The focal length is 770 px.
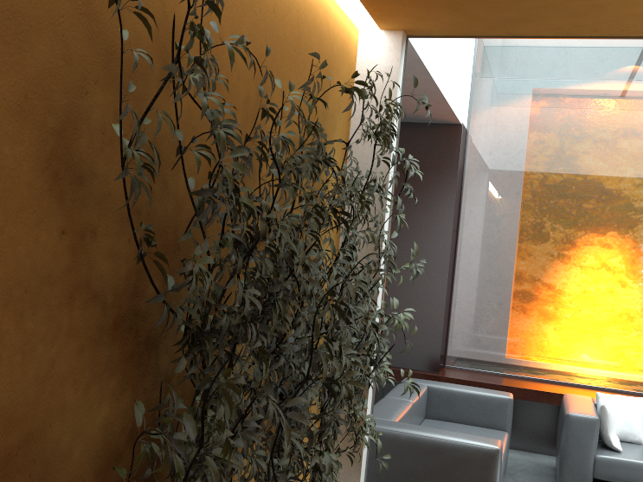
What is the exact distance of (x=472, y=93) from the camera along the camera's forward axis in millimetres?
7849

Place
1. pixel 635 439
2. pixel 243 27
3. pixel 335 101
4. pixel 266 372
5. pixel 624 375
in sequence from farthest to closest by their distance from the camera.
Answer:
1. pixel 624 375
2. pixel 635 439
3. pixel 335 101
4. pixel 243 27
5. pixel 266 372

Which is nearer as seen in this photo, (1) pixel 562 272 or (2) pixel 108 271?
(2) pixel 108 271

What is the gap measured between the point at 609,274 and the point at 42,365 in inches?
260

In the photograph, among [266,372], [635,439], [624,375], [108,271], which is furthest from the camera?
[624,375]

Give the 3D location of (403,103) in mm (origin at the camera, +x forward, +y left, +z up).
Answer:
(6568, -694, 1166)

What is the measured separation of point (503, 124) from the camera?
7756 millimetres

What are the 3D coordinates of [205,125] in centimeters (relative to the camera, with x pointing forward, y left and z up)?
(257, 39, 39)

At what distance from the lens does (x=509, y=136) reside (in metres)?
7.74

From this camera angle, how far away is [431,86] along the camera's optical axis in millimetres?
5804

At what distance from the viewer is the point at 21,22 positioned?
1635 mm

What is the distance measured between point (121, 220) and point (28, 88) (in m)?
0.52

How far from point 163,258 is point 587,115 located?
643 cm

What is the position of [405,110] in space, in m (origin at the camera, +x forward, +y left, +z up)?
(6.90, -0.74, 1.16)

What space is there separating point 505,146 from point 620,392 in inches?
102

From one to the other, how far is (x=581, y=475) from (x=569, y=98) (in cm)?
364

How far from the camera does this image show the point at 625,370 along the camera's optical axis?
741cm

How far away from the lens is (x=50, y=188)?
1.78m

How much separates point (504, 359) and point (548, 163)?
1.97 m

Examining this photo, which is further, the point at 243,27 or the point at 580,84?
the point at 580,84

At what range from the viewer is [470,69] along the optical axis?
768 centimetres

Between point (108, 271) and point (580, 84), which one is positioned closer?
point (108, 271)

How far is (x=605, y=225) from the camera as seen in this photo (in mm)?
7481
